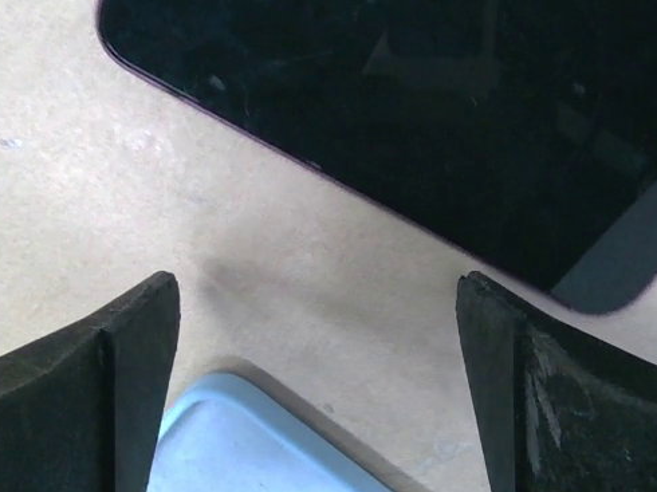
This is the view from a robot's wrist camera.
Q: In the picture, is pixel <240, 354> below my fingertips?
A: yes
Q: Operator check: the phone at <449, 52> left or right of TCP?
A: right
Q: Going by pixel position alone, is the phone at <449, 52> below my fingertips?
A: no
